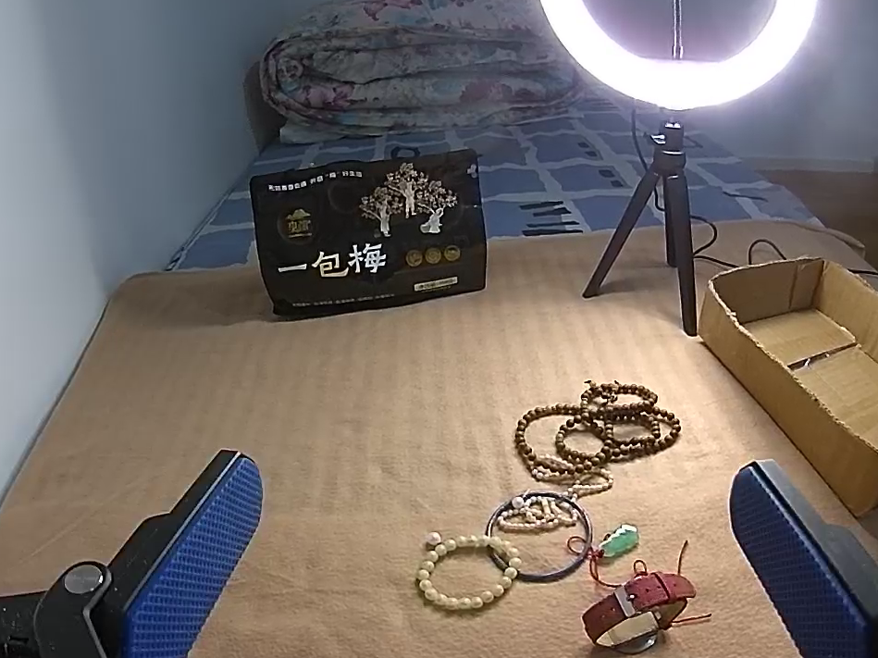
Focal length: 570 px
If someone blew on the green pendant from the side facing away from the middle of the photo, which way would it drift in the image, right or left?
Left.

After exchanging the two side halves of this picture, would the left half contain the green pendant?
Yes.

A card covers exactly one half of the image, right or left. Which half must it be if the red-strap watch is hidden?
Right.

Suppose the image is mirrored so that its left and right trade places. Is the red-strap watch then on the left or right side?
Left.

